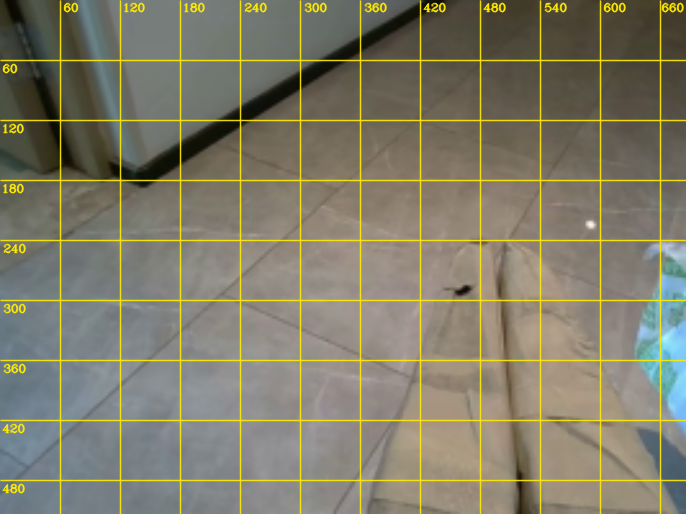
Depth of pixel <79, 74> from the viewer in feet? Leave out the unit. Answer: 4.3
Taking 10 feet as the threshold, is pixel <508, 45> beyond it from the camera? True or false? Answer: False.
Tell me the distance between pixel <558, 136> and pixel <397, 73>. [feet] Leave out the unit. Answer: 1.8
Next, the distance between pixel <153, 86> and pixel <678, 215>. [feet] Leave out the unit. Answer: 4.0
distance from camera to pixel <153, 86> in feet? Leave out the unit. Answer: 4.5
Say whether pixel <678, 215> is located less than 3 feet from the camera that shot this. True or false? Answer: False.
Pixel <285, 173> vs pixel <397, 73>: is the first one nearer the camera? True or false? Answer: True.
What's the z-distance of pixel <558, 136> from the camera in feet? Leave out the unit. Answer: 5.4
